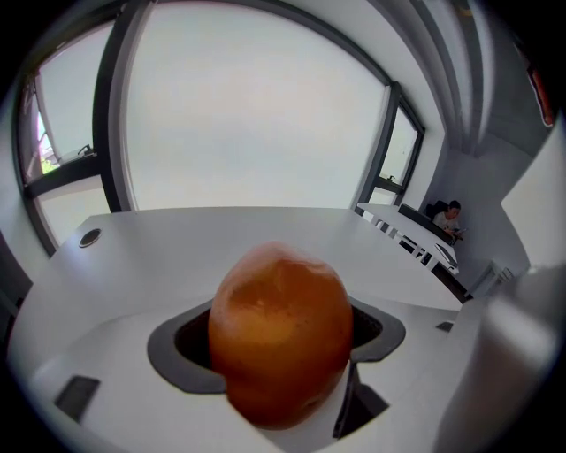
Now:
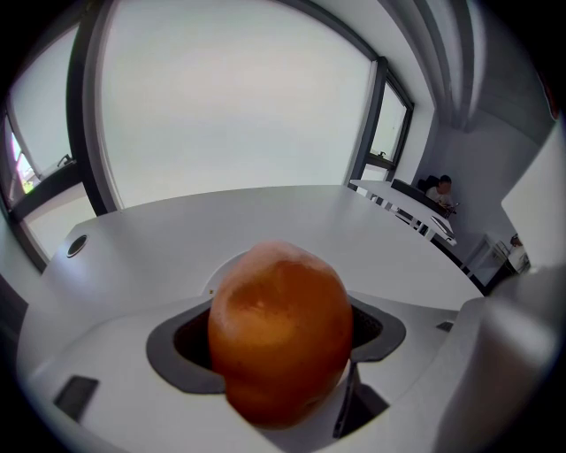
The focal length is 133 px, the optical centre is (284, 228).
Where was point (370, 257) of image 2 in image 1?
[368, 284]
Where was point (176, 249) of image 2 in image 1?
[184, 258]
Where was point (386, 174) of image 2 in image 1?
[394, 198]
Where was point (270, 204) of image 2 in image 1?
[276, 224]
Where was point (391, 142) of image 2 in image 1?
[401, 167]
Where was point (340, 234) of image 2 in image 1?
[341, 260]
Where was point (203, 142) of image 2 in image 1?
[220, 155]
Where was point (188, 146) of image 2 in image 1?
[205, 157]
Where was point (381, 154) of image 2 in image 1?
[390, 178]
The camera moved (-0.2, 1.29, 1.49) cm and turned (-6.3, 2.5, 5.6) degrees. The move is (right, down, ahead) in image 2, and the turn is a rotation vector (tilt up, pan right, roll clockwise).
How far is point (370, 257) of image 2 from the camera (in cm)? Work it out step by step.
Match in image 1: (368, 284)
Lens distortion: too large to triangulate
Estimated depth ≈ 22.8 cm
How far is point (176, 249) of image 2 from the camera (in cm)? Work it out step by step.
Match in image 1: (184, 258)
Lens distortion: too large to triangulate
Estimated depth ≈ 18.0 cm
